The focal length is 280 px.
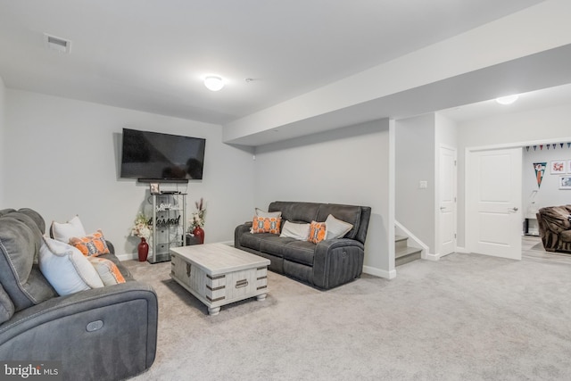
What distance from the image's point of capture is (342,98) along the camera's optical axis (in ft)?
11.0

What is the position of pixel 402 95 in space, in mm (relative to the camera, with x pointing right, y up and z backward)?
(1218, 982, -2887)

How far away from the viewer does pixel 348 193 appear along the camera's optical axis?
431 cm

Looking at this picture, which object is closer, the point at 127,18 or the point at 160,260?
the point at 127,18

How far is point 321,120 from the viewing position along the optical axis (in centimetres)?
396

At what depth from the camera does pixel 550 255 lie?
17.3 feet

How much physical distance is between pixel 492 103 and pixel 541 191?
16.1 ft

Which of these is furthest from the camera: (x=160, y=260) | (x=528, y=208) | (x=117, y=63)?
(x=528, y=208)

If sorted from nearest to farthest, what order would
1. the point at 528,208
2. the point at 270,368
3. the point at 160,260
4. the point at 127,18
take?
1. the point at 270,368
2. the point at 127,18
3. the point at 160,260
4. the point at 528,208

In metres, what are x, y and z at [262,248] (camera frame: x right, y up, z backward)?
(-0.34, -0.87, -4.17)

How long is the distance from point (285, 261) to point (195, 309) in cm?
136

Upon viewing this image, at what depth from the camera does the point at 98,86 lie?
11.9 feet

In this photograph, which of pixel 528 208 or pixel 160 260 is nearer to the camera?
pixel 160 260

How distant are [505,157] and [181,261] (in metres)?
5.74

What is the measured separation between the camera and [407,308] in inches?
111

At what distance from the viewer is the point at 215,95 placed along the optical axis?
3.96 m

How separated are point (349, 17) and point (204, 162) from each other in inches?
161

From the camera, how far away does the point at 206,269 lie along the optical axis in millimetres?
2705

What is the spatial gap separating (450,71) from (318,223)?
2.32m

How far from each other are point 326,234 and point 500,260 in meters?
3.37

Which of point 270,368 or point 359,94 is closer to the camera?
point 270,368

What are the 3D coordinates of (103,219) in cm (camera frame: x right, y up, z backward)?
(-292, -47, -445)

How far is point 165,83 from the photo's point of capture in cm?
350
